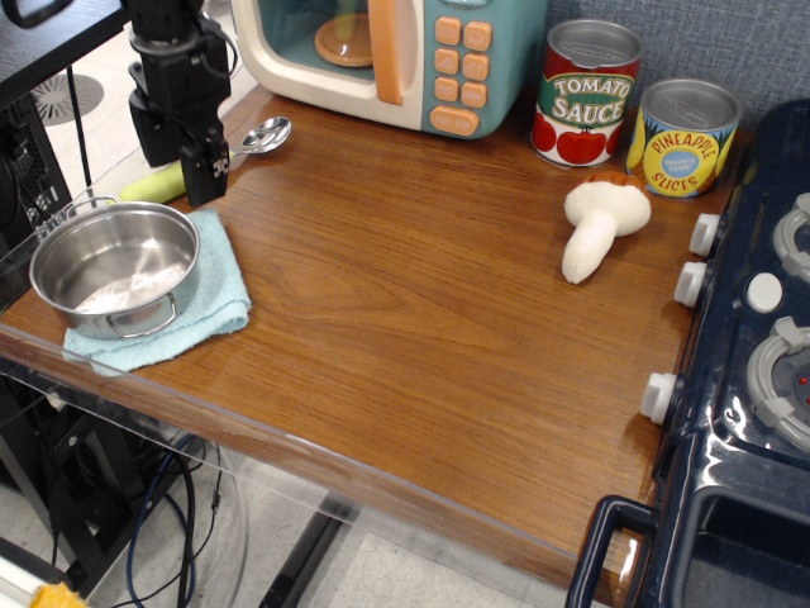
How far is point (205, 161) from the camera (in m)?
0.493
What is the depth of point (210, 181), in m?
0.521
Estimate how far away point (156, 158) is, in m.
0.552
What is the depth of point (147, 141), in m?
0.537
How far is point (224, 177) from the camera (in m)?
0.519
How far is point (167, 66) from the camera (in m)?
0.462
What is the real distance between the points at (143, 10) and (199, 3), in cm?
3.3
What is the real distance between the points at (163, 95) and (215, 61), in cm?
3.9
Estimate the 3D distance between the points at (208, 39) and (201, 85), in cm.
3.0
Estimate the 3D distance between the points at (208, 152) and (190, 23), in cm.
7.8
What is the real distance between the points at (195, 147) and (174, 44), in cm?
6.4
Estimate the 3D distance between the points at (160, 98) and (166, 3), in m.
0.066
